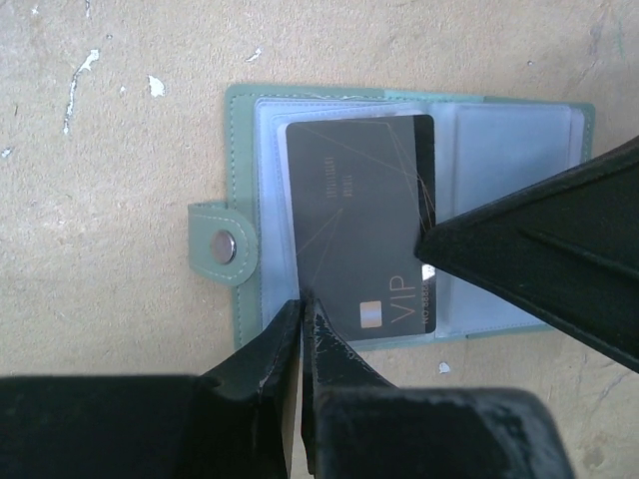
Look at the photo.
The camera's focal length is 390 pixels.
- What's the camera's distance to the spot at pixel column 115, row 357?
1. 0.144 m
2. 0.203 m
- 1
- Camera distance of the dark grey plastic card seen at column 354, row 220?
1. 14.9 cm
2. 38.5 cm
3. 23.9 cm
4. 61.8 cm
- 1
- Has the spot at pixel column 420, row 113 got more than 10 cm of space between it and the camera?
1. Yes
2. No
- 1
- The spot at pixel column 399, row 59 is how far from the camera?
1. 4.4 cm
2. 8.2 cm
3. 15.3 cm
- 3
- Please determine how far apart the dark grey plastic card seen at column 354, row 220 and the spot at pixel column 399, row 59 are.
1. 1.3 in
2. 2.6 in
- 2
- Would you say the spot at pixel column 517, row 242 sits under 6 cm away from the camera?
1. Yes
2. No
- 2
